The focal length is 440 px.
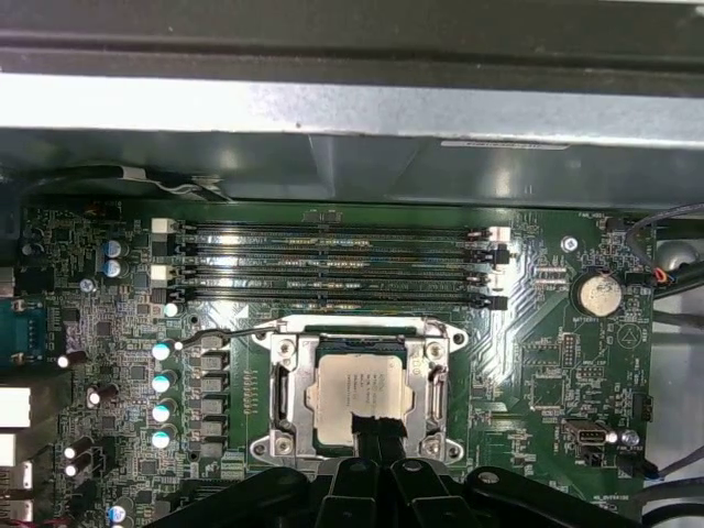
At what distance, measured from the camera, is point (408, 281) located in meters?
0.209

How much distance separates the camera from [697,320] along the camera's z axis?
230mm

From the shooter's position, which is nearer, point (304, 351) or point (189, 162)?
point (189, 162)

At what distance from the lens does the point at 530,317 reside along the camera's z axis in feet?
0.698

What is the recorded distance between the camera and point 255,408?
0.211m

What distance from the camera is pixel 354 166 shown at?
5.25 inches

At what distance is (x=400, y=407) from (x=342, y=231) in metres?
0.088

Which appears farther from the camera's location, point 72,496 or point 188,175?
point 72,496

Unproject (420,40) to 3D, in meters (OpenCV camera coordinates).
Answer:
(0.009, -0.030, 0.056)

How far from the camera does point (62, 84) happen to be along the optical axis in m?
0.057

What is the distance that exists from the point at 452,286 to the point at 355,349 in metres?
0.055

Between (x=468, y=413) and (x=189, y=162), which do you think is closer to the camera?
(x=189, y=162)

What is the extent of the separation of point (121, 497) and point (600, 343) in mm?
246

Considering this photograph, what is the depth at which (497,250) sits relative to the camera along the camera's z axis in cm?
19.5

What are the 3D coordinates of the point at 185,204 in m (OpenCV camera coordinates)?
(-0.078, -0.032, 0.207)

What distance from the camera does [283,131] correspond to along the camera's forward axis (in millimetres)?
58

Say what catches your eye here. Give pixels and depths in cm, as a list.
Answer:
- case wall (329, 105): 5.8 cm

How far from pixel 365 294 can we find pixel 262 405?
0.074m
